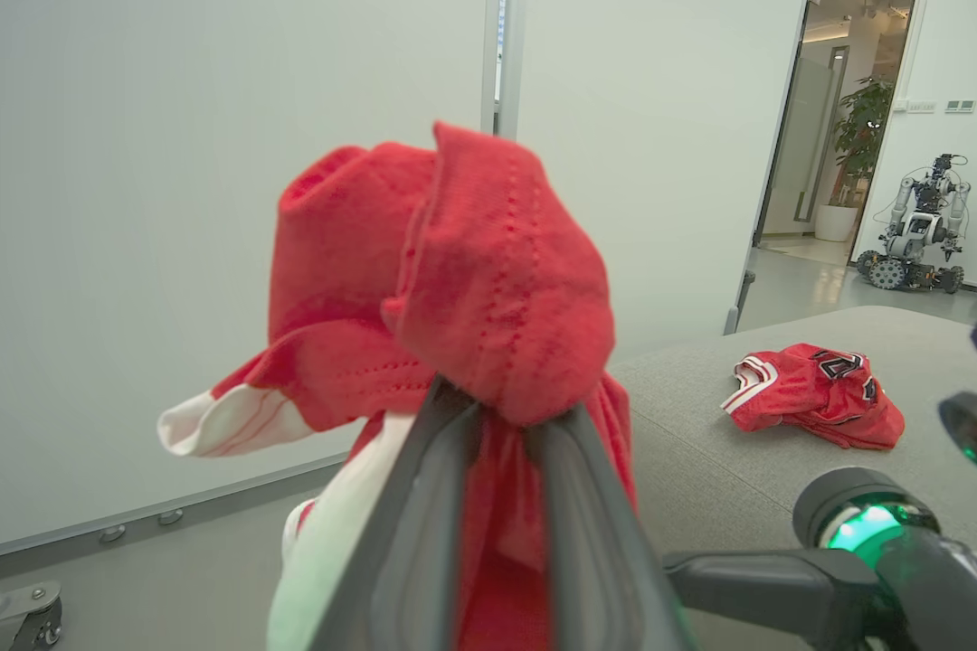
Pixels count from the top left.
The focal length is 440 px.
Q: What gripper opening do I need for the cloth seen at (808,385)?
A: I'd estimate 9.7 cm.
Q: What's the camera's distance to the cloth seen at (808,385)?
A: 49.3 cm.
